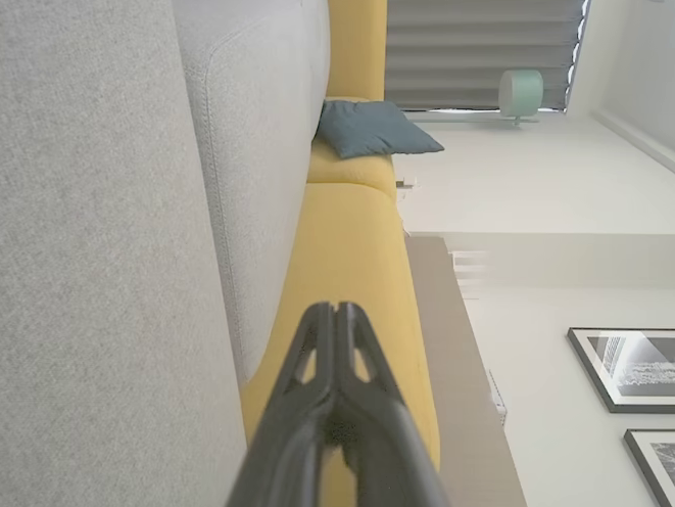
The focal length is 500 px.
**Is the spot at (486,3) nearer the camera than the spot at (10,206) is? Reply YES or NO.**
NO

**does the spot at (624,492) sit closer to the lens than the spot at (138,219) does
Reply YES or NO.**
NO

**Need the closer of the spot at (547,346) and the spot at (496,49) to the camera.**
spot at (547,346)

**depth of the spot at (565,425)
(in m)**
1.56

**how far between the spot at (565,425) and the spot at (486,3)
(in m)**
2.99

